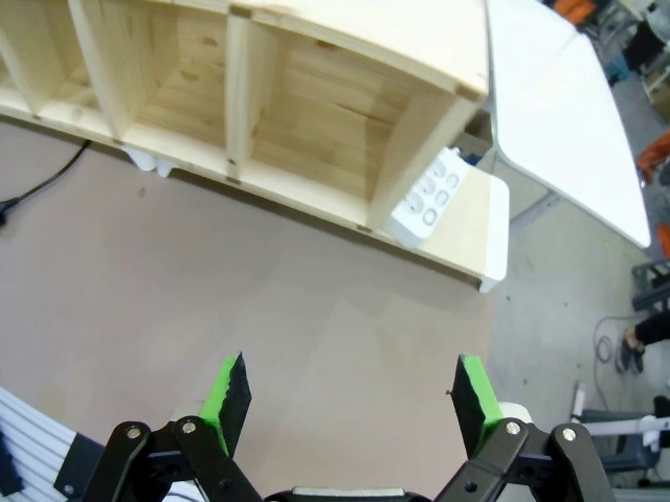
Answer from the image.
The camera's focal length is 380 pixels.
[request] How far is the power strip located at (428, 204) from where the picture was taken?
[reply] 51.6 cm
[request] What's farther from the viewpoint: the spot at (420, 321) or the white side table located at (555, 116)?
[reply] the white side table located at (555, 116)
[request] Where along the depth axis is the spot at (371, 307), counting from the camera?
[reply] 54.7 cm
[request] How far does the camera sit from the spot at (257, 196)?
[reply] 56.1 cm
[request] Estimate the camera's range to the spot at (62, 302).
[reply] 43.3 cm
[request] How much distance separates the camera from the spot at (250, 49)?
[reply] 29.9 cm
